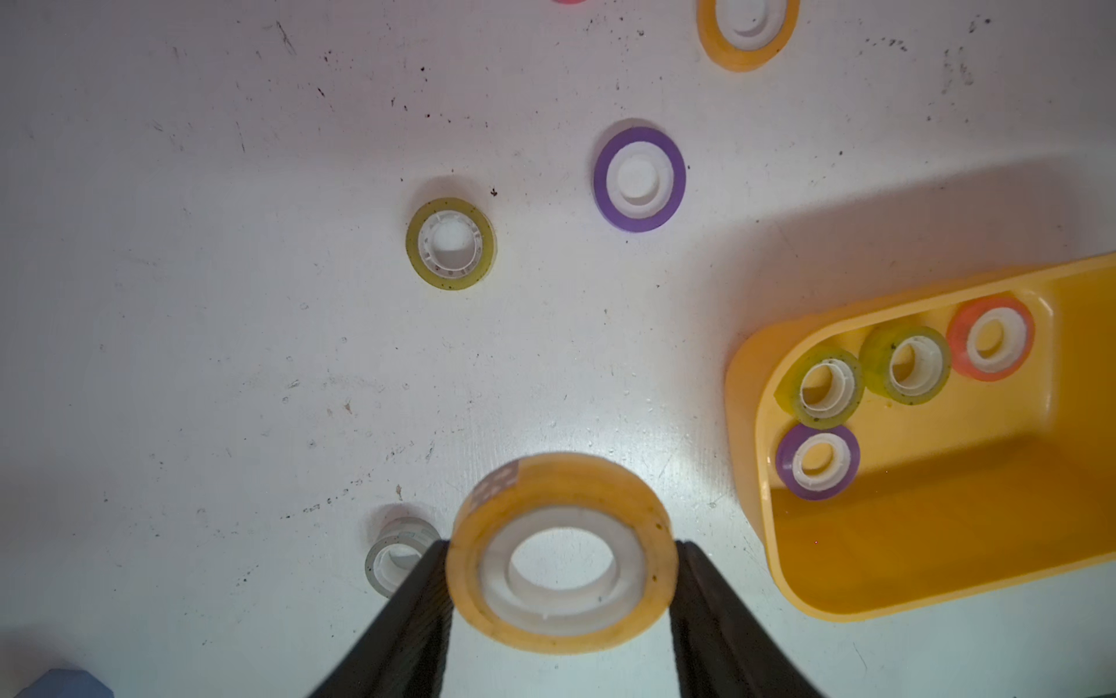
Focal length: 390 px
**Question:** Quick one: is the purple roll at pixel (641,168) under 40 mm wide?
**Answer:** No

